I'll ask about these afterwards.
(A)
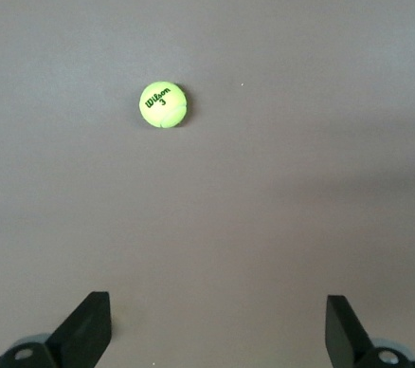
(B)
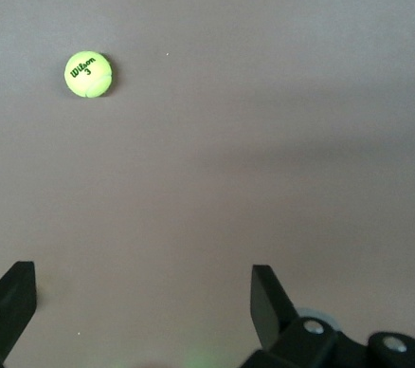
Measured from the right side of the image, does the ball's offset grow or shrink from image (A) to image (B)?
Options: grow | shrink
grow
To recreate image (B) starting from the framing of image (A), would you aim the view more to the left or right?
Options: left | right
right
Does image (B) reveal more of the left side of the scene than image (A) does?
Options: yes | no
no
